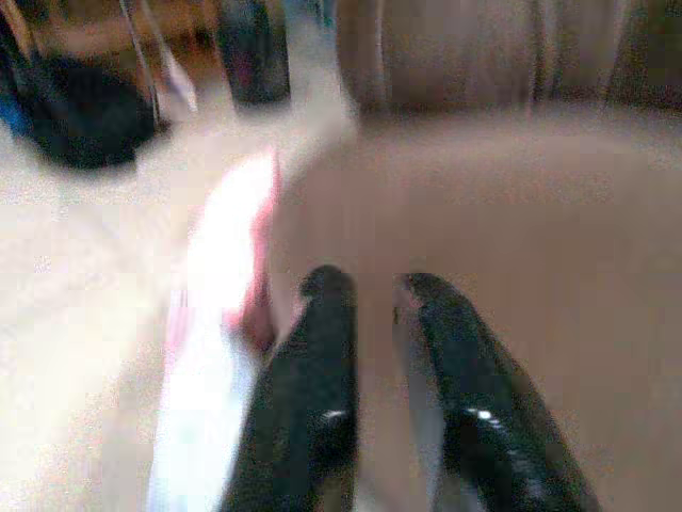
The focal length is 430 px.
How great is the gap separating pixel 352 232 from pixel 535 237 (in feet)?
0.502

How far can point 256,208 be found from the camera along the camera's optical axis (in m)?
0.540

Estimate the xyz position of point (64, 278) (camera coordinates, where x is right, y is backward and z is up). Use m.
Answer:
(-0.597, -0.911, -0.049)

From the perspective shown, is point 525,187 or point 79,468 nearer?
point 525,187

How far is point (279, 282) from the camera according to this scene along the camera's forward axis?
386 mm

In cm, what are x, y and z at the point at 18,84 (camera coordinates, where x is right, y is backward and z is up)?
(-78.0, -102.0, 41.1)

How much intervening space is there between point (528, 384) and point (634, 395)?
23.6 cm

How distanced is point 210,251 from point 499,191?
304 mm

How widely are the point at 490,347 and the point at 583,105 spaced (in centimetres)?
53.8

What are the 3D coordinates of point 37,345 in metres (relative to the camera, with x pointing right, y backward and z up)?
(-0.573, -0.798, -0.166)

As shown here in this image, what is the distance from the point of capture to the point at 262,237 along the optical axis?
1.664 ft

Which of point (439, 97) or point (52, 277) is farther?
point (52, 277)

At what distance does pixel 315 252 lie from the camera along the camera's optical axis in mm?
383

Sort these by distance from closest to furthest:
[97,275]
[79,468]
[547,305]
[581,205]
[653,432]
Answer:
[653,432], [547,305], [581,205], [79,468], [97,275]

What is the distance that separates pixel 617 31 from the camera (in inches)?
18.00

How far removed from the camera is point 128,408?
690 mm

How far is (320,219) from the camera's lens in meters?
0.419

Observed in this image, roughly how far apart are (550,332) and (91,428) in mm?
691

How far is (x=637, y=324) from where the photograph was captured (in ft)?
0.910

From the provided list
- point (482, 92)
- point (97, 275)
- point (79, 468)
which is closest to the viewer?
point (482, 92)

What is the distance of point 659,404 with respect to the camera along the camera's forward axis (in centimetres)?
24.2

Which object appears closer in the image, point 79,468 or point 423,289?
point 423,289

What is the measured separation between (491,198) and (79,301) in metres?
0.832
